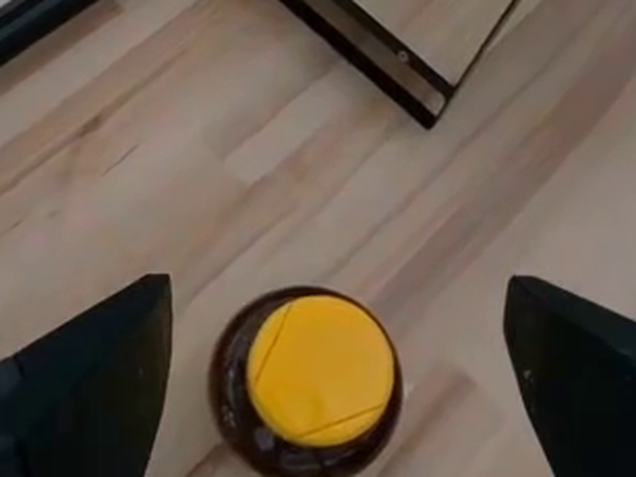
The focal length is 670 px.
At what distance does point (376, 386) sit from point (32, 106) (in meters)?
0.269

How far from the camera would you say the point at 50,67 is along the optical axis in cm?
38.4

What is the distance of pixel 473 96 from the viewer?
16.71 inches

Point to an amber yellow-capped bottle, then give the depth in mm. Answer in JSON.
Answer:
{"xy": [305, 390], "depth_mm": 213}

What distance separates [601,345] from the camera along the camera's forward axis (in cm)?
8.3

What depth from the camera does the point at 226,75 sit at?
1.315 ft

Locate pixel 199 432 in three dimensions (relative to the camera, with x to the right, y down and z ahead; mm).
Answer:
(-58, 94, 332)

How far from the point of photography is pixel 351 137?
40.0 cm

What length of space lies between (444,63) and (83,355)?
1.092ft

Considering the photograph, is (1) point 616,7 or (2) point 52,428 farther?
(1) point 616,7

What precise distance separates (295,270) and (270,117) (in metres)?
0.095

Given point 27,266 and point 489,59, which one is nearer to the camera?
point 27,266

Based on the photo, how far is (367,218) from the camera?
0.384m

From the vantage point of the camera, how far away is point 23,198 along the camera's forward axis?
0.355 m

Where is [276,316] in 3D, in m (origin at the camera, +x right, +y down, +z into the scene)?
(-0.014, 0.025, 0.221)

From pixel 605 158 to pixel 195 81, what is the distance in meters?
0.259

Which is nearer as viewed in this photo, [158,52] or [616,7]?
[158,52]

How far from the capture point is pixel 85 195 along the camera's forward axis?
361mm
